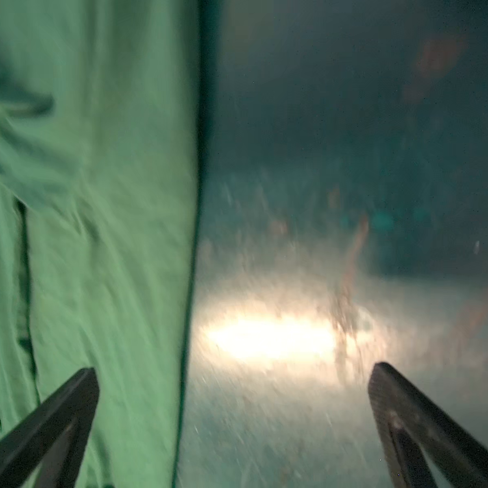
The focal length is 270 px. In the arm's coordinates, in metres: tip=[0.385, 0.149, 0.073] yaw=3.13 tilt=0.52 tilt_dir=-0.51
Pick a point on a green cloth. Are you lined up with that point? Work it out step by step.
Green cloth: pixel (57, 90)
Going straight down, the gripper lands at: (270, 304)
Error right in the image ≈ -0.131 m
Error up in the image ≈ 0.108 m
Image right, in the arm's axes = (cos(yaw), sin(yaw)) = (cos(3.13), sin(3.13)) = (-1.000, 0.012)
Image up, in the arm's axes = (-sin(yaw), cos(yaw)) = (-0.012, -1.000)
Move = error right × image right + error up × image up = -0.131 × (-1.000, 0.012) + 0.108 × (-0.012, -1.000) = (0.130, -0.110) m
Goal = tip + move = (0.385, 0.149) + (0.130, -0.110) = (0.515, 0.039) m
Length of the move = √(0.130² + (-0.110)²) = 0.170 m
Lined up (within 0.02 m)? 0.170 ≥ 0.02, so no
